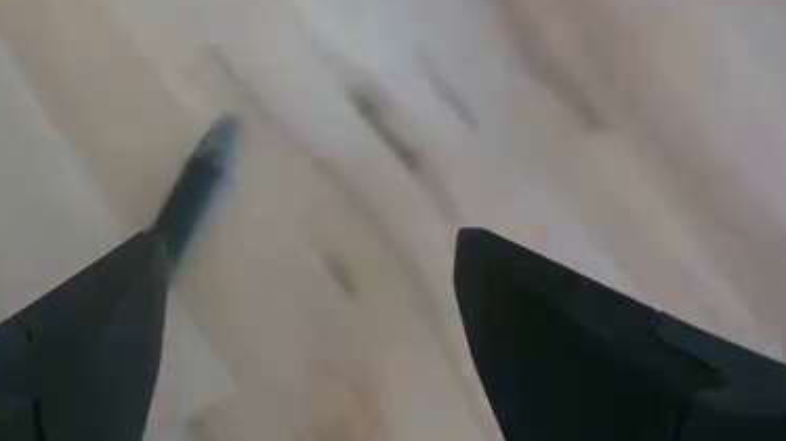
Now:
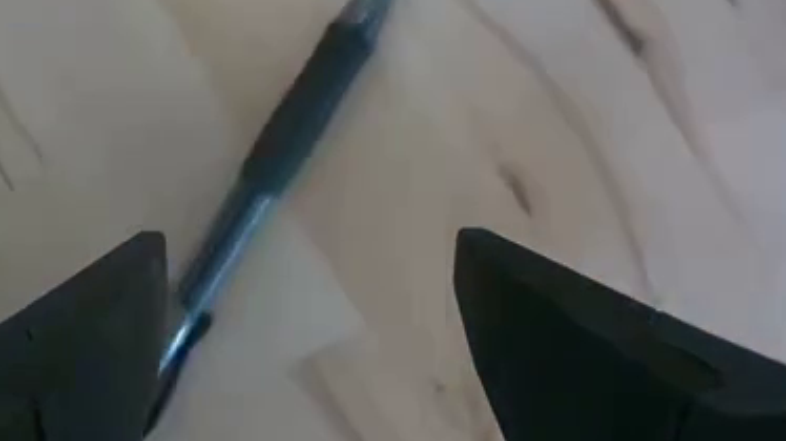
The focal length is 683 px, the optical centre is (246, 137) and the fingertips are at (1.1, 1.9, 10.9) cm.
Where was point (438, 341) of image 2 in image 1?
[300, 400]
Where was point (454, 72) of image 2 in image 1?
[284, 188]
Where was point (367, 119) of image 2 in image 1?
[224, 226]
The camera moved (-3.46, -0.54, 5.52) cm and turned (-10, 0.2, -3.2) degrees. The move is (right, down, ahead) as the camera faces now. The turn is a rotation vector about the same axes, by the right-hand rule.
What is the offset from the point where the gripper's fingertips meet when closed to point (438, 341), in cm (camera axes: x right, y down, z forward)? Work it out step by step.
Same point in image 1: (300, 400)
Lens distortion: small
With the camera's turn undone = (300, 400) rotated by (10, -0.2, 3.2) degrees = (284, 273)
Parallax in x = 284 - 438 = -154 px
Pixels from centre = 284 - 246 = 38 px
Depth = (focal length × move right - pixels from centre × move ahead) / parallax = (683 × (-3.46) - 38 × 5.52) / (-154) = (-2363.18 - 209.76) / (-154) = -2572.94 / (-154) = 16.7 cm
Right of the camera = (x - centre x) × depth / focal length = (438 - 246) × 16.7 / 683 = 4.7 cm
Down from the camera = (y - centre y) × depth / focal length = (341 - 137) × 16.7 / 683 = 5.0 cm
From the fingertips = (right, down, depth) - fingertips = (4.7, 5.0, 16.7) - (1.1, 1.9, 10.9) = (3.6, 3.1, 5.8) cm
Between the fingers? no
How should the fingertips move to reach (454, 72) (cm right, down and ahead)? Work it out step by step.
Same point in image 1: (284, 188)
Lens distortion: small
With the camera's turn undone = (284, 188) rotated by (10, -0.2, 3.2) degrees = (282, 71)
Parallax in x = 282 - 454 = -172 px
Pixels from centre = 282 - 246 = 36 px
Depth = (focal length × move right - pixels from centre × move ahead) / parallax = (683 × (-3.46) - 36 × 5.52) / (-172) = (-2363.18 - 198.72) / (-172) = -2561.9 / (-172) = 14.9 cm
Right of the camera = (x - centre x) × depth / focal length = (454 - 246) × 14.9 / 683 = 4.5 cm
Down from the camera = (y - centre y) × depth / focal length = (72 - 137) × 14.9 / 683 = -1.4 cm
From the fingertips = (right, down, depth) - fingertips = (4.5, -1.4, 14.9) - (1.1, 1.9, 10.9) = (3.4, -3.3, 4.0) cm
Between the fingers? no
